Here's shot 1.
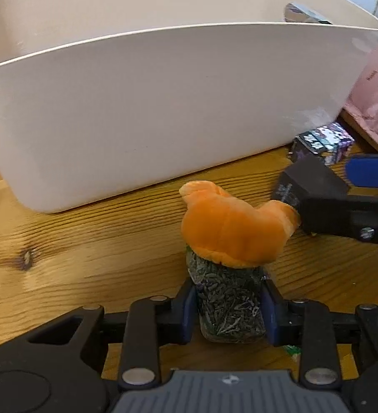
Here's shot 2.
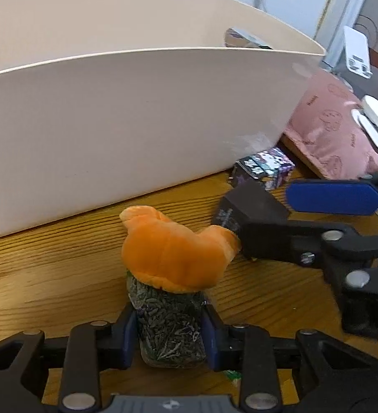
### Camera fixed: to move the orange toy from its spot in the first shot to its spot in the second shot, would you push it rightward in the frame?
no

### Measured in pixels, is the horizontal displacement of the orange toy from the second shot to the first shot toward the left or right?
right

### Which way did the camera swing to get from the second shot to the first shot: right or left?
left

